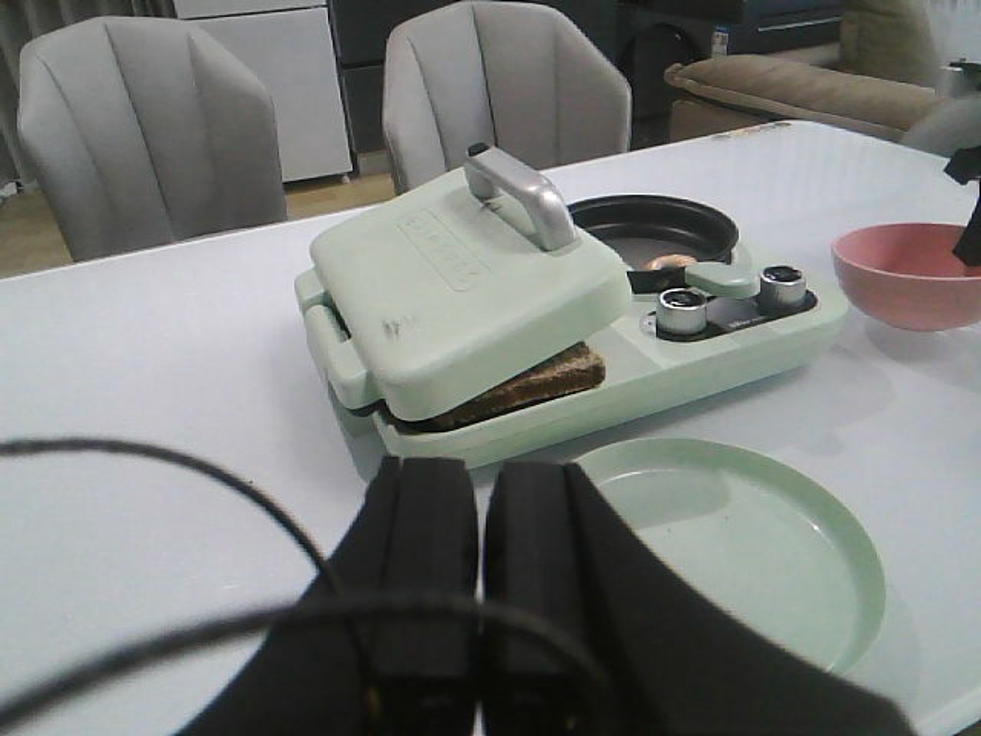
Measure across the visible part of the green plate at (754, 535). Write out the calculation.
Physical size ≈ 16.5 cm
Edges: (630, 441), (877, 627)
Size in pixels = sqrt((877 - 630)^2 + (627 - 441)^2) = 309 px
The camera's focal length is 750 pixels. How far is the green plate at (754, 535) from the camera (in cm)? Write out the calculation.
Depth = focal length * physical size / size in pixels = 750 * 16.5 / 309 = 40.0 cm
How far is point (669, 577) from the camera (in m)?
0.08
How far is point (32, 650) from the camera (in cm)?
39.4
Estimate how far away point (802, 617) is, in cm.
37.3
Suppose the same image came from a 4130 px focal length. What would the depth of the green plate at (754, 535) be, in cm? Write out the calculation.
Depth = focal length * physical size / size in pixels = 4130 * 16.5 / 309 = 220.5 cm
